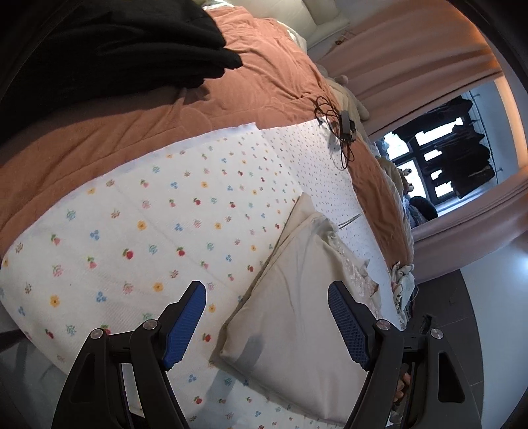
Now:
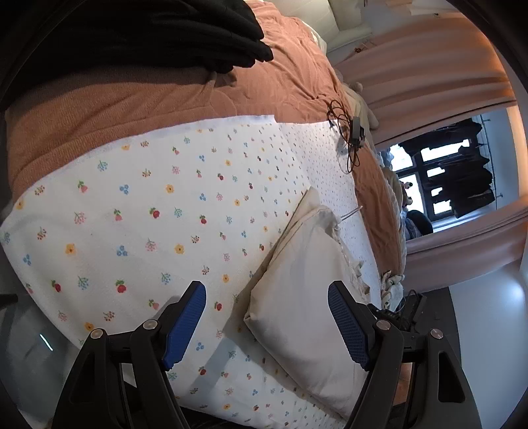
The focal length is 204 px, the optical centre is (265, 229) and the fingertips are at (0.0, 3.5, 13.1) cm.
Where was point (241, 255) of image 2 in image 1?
[227, 281]
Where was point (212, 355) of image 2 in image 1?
[206, 385]
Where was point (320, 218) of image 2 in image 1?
[314, 227]
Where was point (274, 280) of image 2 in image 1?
[267, 299]
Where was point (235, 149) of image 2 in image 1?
[212, 168]
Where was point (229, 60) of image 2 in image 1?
[195, 74]
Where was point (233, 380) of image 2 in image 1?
[231, 406]
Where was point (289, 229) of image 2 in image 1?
[280, 244]
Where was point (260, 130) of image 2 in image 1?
[240, 141]
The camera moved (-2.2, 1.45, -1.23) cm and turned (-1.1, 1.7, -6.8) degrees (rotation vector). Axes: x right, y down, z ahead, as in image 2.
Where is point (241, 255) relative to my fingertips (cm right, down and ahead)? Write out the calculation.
Match in image 1: (227, 281)
Lens distortion: small
Without the rotation = (227, 281) rotated by (1.1, -1.7, 6.8) degrees = (215, 272)
Parallax in x = 215 - 241 = -26 px
Pixels from centre = 215 - 265 = -50 px
Depth = (focal length * move right - pixels from centre * move ahead) / parallax = (204 * (-2.2) - (-50) * (-1.23)) / (-26) = (-448.8 - 61.5) / (-26) = -510.3 / (-26) = 19.6 cm
Right of the camera = (x - centre x) * depth / focal length = (241 - 265) * 19.6 / 204 = -2.3 cm
Down from the camera = (y - centre y) * depth / focal length = (255 - 229) * 19.6 / 204 = 2.5 cm
From the fingertips = (right, down, depth) - fingertips = (-2.3, 2.5, 19.6) - (0.0, 3.5, 13.1) = (-2.3, -1.0, 6.5) cm
Between the fingers? no
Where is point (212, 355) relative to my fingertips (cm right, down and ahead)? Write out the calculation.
Match in image 1: (206, 385)
Lens distortion: too large to triangulate
Estimated depth: about 13.2 cm
Right of the camera: about -4.1 cm
Down from the camera: about 9.8 cm
From the fingertips = (right, down, depth) - fingertips = (-4.1, 9.8, 13.2) - (0.0, 3.5, 13.1) = (-4.1, 6.3, 0.1) cm
Between the fingers? no
